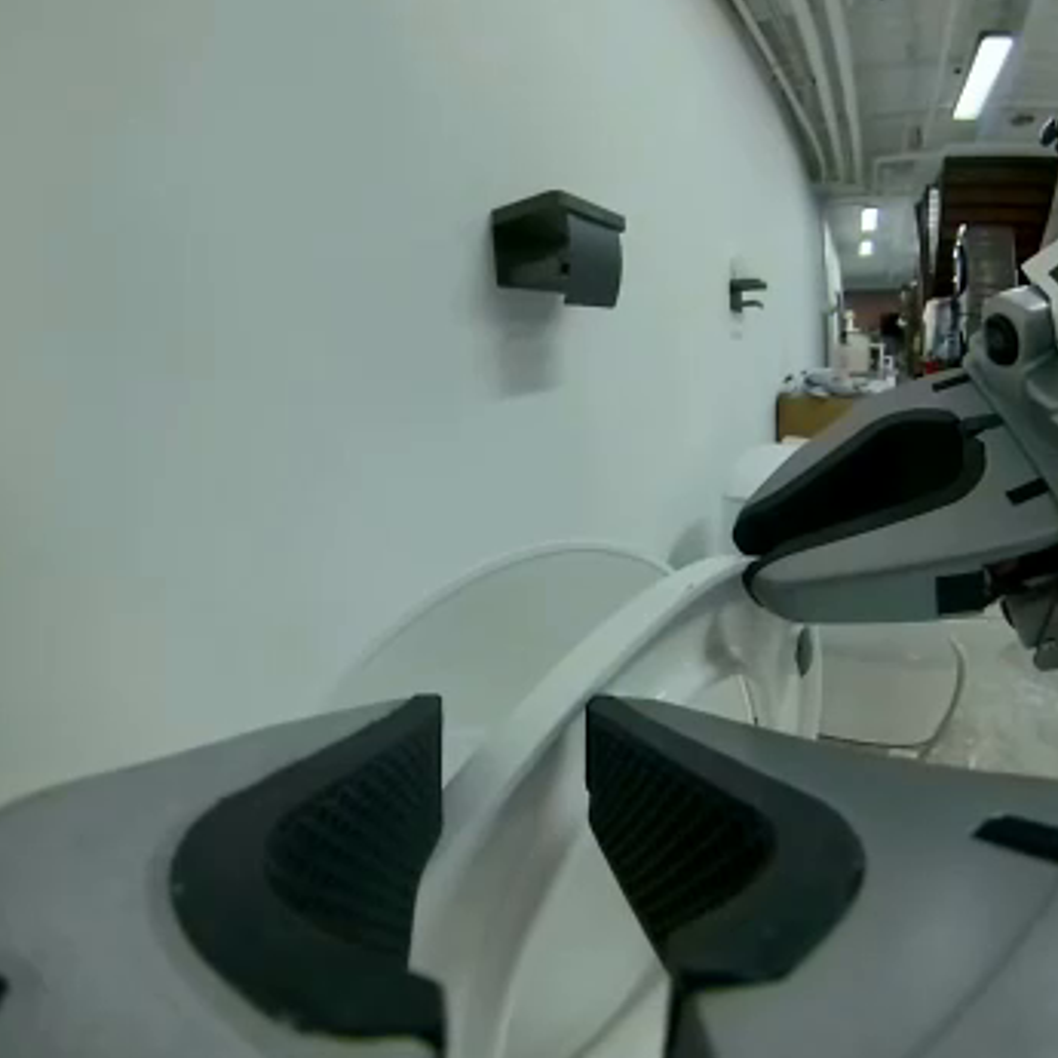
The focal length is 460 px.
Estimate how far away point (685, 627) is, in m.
0.134
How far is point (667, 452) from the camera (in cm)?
102.6
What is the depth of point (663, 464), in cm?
102.5
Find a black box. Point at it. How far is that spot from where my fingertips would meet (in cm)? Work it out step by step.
Where the fingertips would meet: pixel (538, 686), depth ≈ 11.0 cm
Black box: pixel (559, 246), depth ≈ 51.2 cm
Ahead = object depth − fingertip depth = 51.2 − 11.0 = 40.2 cm
Right of the fingertips ≈ 5.4 cm
Down from the fingertips ≈ -32.2 cm
Straight-line distance = √(ahead² + right² + down²) = √(40.2² + 5.4² + (-32.2)²) = 51.8 cm
